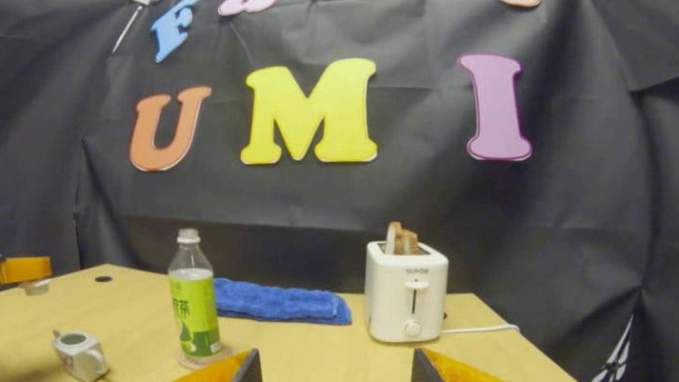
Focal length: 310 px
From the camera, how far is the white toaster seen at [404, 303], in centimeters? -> ~43.6 centimeters
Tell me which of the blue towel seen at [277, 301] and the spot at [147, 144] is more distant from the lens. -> the spot at [147, 144]
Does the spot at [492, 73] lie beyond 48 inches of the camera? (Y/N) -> N
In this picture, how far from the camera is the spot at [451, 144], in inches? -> ~25.6 inches
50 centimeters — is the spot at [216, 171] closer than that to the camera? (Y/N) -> N
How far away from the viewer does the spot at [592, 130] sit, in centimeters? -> ~54.8 centimeters
